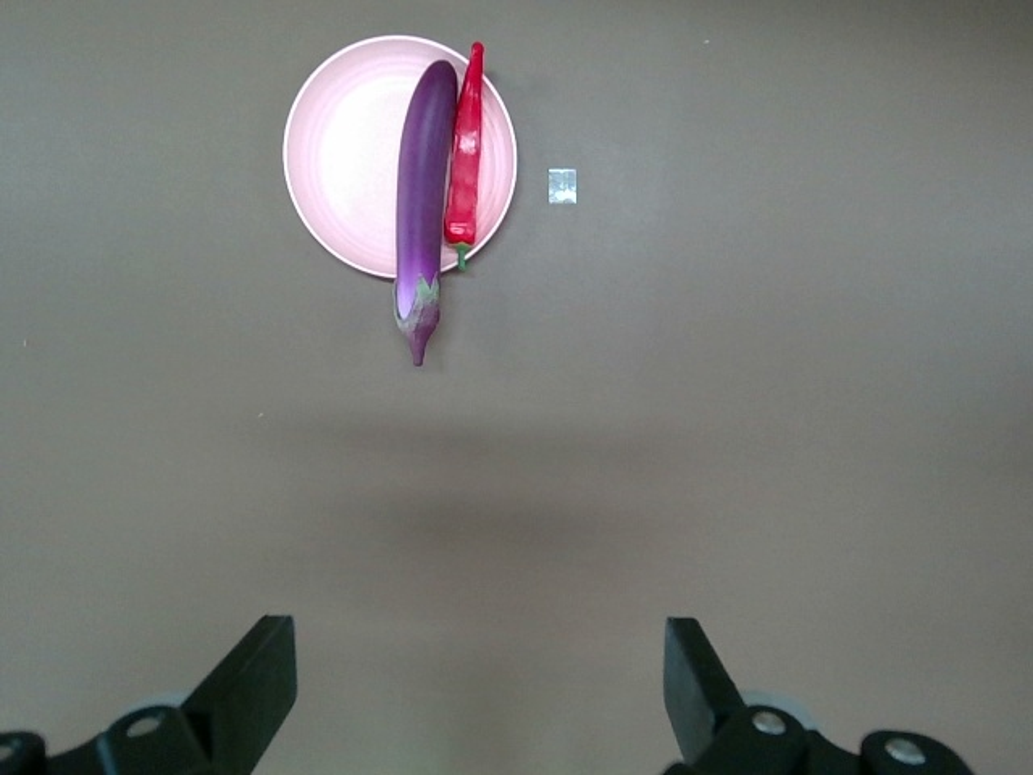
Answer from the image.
**The eggplant, length end to end?**
0.230 m

**Tell me the distance between the camera and the small pale scrap.**
0.552 m

**I'm curious how wide the eggplant is.**
0.036 m

**What distance is the eggplant from the camera at?**
0.495 m

**How far apart, point to point, are the pink plate at (342, 136) and the small pale scrap at (560, 178)?**
0.193 m

